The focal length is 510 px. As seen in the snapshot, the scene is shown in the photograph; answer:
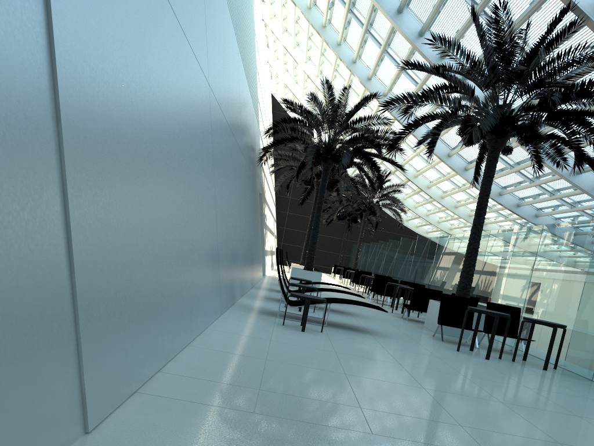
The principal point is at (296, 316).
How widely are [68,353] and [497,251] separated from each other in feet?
39.6

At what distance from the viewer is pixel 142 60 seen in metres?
3.82

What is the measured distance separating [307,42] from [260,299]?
19.0 meters

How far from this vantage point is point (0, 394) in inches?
73.6

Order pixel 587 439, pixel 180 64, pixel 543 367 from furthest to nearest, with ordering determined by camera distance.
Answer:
pixel 543 367
pixel 180 64
pixel 587 439

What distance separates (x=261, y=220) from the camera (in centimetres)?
2041

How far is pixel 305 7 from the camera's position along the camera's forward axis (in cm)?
2133

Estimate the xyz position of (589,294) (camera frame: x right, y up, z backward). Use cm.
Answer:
(455, 35, -788)

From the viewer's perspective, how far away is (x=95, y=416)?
2.69 meters

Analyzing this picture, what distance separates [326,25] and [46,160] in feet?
73.5

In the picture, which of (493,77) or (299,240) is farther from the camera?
(299,240)

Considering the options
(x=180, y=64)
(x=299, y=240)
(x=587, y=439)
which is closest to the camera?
(x=587, y=439)

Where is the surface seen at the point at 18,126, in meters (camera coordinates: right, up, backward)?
(-1.13, 0.78, -2.06)

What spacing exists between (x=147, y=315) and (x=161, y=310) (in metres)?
0.41

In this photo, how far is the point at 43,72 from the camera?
2291 millimetres

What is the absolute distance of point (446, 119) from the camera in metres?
9.99

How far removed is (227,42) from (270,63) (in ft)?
85.6

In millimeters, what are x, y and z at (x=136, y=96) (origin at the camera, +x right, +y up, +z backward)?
(-1155, 1590, -3641)

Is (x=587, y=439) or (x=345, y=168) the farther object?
(x=345, y=168)

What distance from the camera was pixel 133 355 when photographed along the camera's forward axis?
3354 millimetres

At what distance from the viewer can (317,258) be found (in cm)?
4132

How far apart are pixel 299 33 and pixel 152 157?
25.7 m

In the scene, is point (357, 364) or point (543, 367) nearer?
point (357, 364)
